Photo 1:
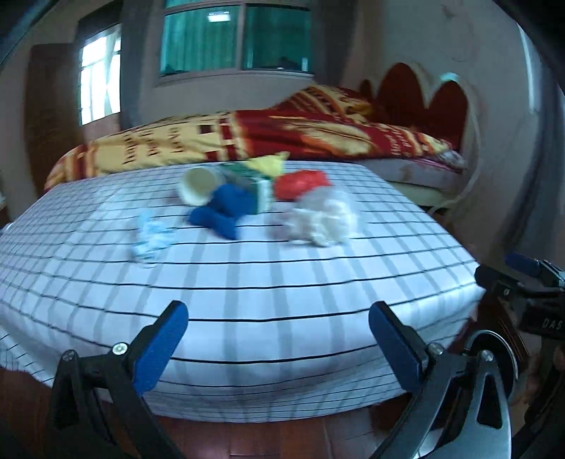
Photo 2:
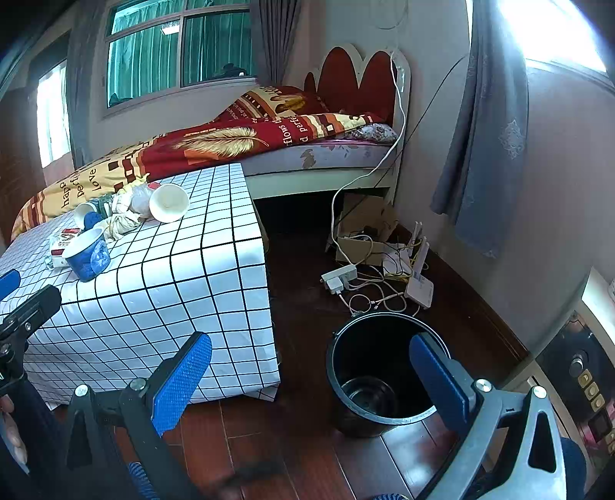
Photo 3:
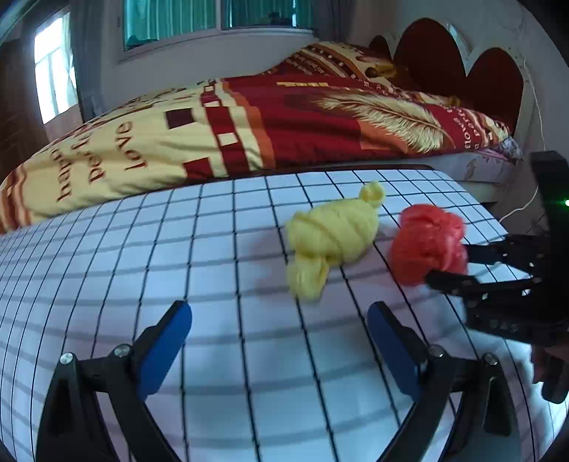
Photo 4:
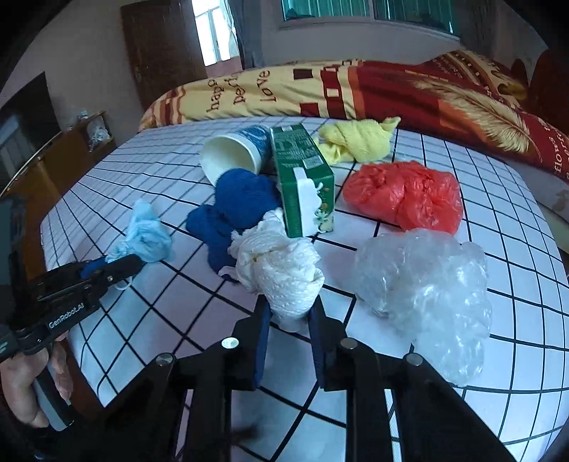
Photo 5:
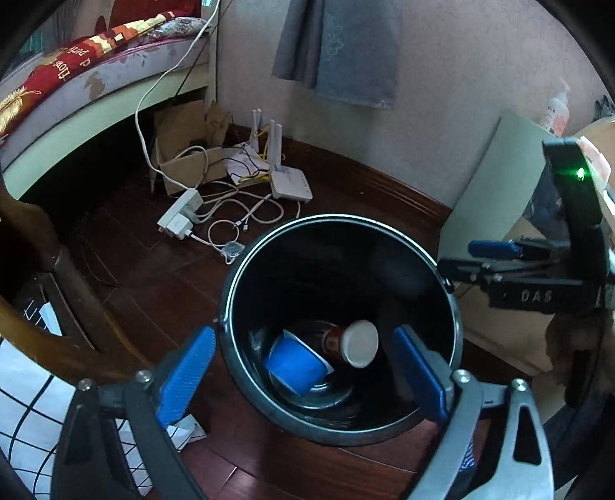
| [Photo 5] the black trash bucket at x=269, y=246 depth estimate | 10 inches |
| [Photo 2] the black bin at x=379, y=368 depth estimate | 22 inches |
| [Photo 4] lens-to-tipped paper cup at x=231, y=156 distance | 9 inches |
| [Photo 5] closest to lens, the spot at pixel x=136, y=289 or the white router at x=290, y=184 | the spot at pixel x=136, y=289 |
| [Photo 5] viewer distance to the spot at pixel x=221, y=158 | 25 inches |
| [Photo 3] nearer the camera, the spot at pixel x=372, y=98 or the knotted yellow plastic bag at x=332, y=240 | the knotted yellow plastic bag at x=332, y=240 |
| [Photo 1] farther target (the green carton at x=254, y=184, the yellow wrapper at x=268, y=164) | the yellow wrapper |
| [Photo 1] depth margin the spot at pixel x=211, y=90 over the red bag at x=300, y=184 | 50 inches |
